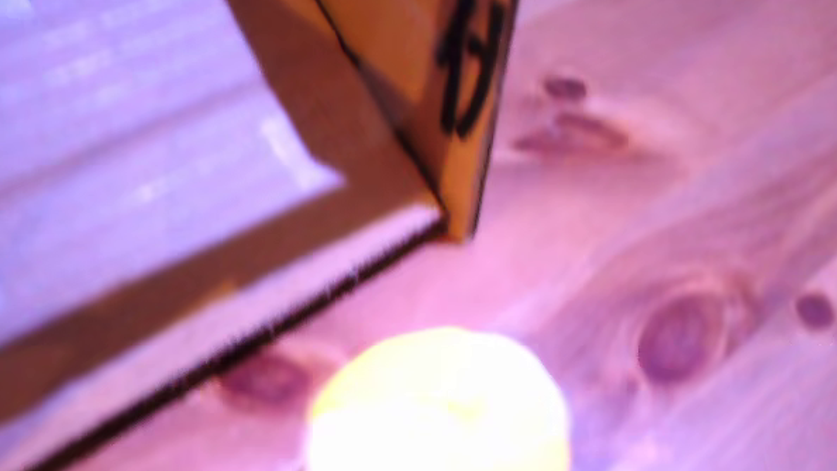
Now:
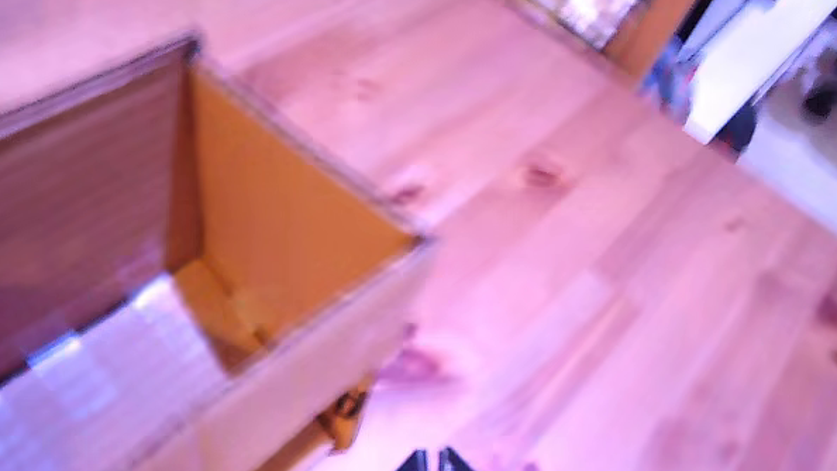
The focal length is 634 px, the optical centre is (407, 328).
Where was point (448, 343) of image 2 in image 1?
[644, 111]
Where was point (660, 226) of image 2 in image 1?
out of view
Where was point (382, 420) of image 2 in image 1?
[528, 205]
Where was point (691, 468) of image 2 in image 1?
out of view
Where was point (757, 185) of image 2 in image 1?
out of view
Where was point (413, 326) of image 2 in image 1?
[581, 86]
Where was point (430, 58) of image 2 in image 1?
out of view
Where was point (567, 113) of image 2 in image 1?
out of view
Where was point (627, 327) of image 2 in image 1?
out of view
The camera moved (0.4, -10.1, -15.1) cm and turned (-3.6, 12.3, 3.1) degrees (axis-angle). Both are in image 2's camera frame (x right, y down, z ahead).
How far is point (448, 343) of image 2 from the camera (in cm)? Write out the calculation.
Match in image 1: (644, 111)
Lens distortion: small
Without the rotation = (644, 111) rotated by (3.6, -12.3, -3.1) degrees = (490, 70)
Parallax in y = 70 - 343 = -273 px
Pixels from centre = 70 - 328 = -258 px
Depth = (focal length * move down - pixels from centre * move ahead) / parallax = (634 * (-10.1) - (-258) * (-15.1)) / (-273) = (-6403.4 - 3895.8) / (-273) = -10299.2 / (-273) = 37.7 cm
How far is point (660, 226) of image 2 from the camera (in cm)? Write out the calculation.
Match in image 1: out of view, so can't triangulate
Estimated depth: about 46.7 cm
